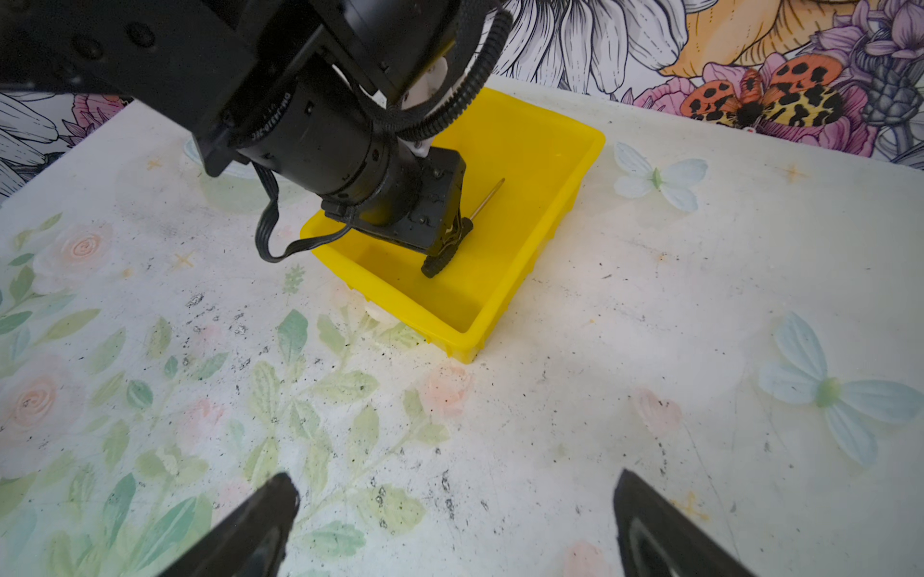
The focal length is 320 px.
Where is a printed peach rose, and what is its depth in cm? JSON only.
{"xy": [447, 385], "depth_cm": 28.3}
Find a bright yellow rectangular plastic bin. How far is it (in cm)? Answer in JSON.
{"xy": [518, 143], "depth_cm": 34.8}
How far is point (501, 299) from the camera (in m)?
0.233
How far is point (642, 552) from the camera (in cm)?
8.0
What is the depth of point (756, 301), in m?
0.296
